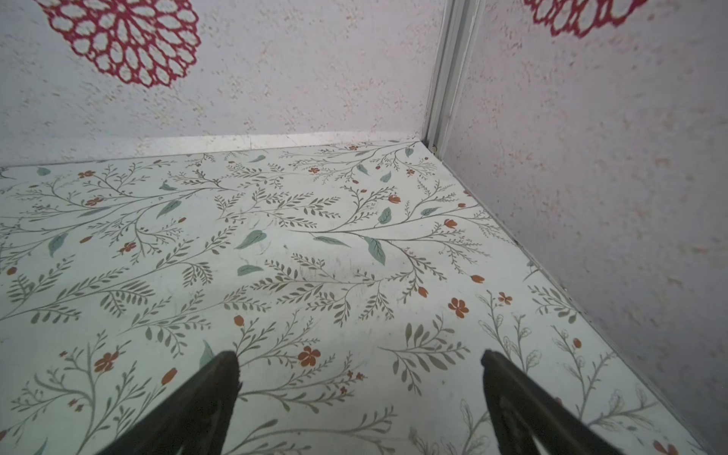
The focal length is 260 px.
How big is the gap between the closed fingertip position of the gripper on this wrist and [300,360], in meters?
0.107

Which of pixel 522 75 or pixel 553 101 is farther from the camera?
pixel 522 75

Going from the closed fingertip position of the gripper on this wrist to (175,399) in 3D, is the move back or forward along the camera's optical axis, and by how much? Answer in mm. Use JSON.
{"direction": "back", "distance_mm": 26}

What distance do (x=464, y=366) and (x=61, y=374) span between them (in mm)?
275

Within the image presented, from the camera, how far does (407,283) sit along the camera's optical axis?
23.5 cm

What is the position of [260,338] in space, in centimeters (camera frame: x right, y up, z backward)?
(-7.7, -8.3, -19.2)

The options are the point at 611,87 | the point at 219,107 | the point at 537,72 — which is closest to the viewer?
the point at 611,87

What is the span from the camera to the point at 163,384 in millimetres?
167

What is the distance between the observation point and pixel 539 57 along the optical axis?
0.975ft

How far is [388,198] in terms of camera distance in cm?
33.1

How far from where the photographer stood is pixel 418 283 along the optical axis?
0.771 ft

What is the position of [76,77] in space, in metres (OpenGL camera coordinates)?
(-0.391, 0.184, -0.347)

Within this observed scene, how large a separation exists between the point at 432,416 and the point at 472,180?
0.358m

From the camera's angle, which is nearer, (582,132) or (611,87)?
(611,87)

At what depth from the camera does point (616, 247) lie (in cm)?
24.4

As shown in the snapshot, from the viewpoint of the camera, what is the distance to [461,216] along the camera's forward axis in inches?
12.18

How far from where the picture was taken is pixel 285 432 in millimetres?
152

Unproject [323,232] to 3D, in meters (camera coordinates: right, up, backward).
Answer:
(-0.042, -0.011, -0.278)

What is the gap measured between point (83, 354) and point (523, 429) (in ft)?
0.876

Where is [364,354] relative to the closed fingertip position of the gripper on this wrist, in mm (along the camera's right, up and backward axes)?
(3, -41, -93)

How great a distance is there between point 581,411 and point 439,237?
0.535ft

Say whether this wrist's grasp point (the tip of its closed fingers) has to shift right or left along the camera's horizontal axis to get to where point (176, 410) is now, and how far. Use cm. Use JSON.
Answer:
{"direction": "left", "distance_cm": 4.7}

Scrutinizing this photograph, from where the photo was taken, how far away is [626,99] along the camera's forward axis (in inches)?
8.84

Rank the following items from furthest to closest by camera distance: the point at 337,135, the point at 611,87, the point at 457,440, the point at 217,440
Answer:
the point at 337,135
the point at 611,87
the point at 457,440
the point at 217,440

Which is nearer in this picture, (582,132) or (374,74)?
(582,132)

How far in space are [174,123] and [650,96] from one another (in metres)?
0.578

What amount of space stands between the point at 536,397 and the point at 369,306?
6.02 inches
